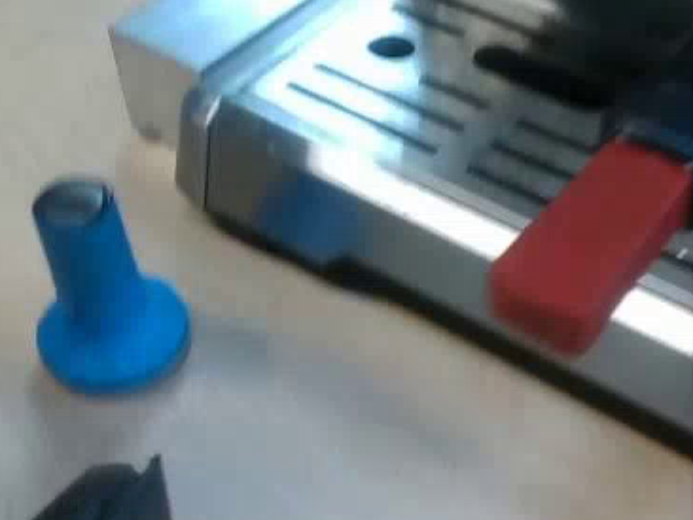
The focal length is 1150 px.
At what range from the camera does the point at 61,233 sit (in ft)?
1.155

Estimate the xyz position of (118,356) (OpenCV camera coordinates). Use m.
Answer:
(-0.074, 0.032, 0.383)

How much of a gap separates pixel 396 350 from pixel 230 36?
0.145 metres

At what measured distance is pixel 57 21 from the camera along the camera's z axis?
56.0 centimetres

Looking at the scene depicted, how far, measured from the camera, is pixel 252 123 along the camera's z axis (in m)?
0.407

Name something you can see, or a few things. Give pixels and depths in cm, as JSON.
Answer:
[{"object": "blue tamper", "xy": [105, 295], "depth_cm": 37.2}]

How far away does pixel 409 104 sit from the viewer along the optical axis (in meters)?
0.407

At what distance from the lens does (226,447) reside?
37.4cm

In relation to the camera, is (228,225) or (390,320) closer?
(390,320)

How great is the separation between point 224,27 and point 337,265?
116 mm

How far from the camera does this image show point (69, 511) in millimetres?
100

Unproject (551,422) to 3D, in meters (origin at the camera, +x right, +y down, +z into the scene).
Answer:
(0.067, 0.053, 0.372)

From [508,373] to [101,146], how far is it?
0.675ft

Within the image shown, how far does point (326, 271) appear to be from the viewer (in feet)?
1.404

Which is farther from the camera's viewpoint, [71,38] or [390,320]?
[71,38]

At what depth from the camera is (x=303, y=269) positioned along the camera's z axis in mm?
430

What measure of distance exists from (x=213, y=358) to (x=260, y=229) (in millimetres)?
51
